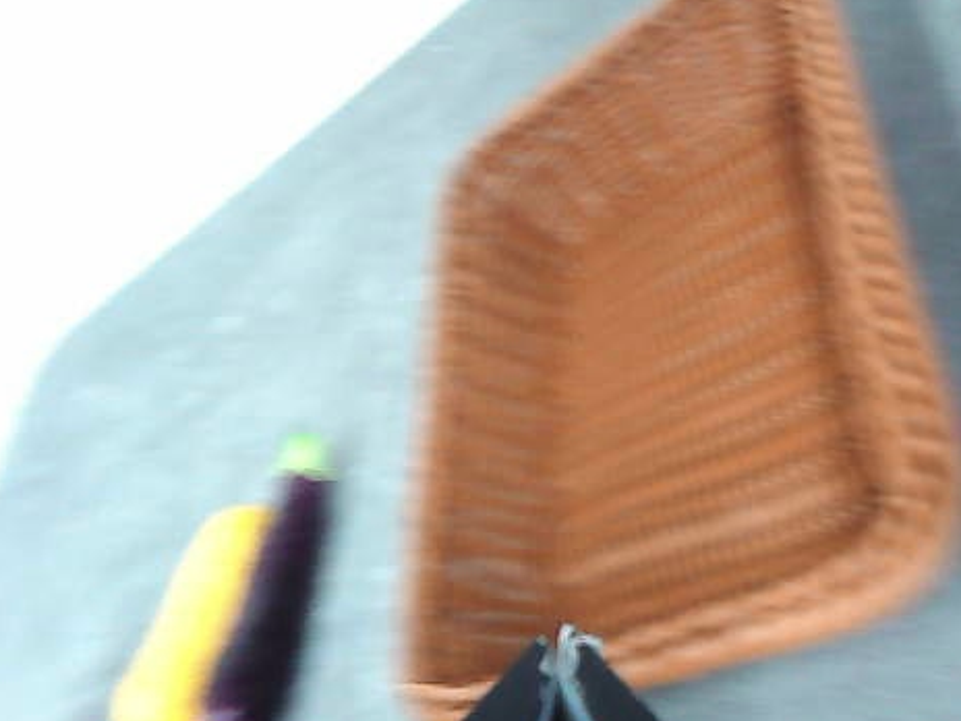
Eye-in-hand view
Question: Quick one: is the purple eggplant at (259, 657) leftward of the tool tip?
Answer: Yes

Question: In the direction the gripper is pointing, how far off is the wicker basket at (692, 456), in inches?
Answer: 8.0 inches

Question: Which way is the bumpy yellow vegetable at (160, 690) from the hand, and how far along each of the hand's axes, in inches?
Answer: 7.6 inches left, 7.1 inches down, 10.3 inches forward

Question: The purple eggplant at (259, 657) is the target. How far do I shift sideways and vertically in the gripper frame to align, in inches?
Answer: 5.8 inches left, 6.7 inches down

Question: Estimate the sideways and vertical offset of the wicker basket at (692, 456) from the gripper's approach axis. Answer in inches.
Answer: 1.8 inches right, 1.7 inches down

